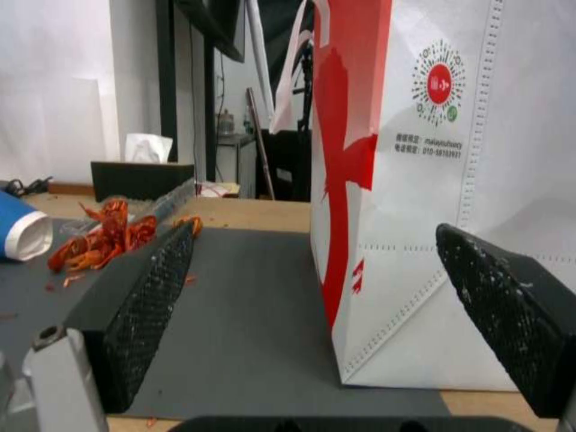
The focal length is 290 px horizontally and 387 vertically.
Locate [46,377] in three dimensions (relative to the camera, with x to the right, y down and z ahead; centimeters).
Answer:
(-5.3, 2.6, 6.3)

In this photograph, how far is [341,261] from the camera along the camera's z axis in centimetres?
26.7

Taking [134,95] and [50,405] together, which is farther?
[134,95]

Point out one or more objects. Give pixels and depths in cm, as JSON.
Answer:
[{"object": "takeout bag", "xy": [432, 180], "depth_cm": 22.9}]

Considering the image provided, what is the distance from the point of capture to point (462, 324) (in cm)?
25.0

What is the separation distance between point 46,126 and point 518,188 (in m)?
1.07

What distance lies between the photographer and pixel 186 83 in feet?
4.00

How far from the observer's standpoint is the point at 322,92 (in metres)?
0.32

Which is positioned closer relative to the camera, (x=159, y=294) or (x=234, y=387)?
(x=159, y=294)

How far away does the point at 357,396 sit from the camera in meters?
0.25

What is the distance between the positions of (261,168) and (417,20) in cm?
271.6

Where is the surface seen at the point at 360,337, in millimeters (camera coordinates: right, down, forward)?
(60, 77, 248)

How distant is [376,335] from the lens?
0.25m

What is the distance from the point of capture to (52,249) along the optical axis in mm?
476

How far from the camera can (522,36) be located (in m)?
0.21

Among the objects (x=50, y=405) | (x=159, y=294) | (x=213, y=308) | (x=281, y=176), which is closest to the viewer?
(x=50, y=405)

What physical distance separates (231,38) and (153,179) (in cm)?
77.2

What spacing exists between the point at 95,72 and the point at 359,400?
0.91 metres
